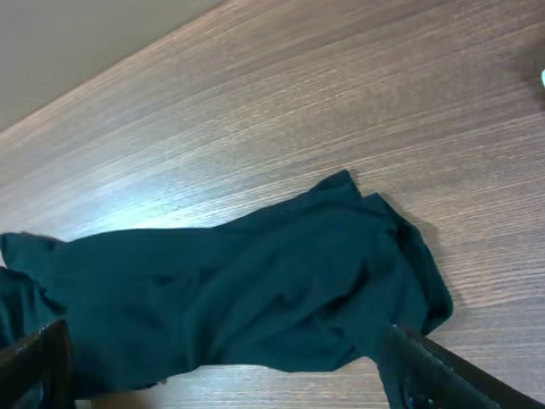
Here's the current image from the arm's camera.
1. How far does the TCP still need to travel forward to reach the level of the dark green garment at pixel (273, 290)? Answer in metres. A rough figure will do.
0.21 metres
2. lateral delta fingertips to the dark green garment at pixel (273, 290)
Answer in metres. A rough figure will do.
0.04 metres to the right
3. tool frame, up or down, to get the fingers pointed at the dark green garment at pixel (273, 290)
down
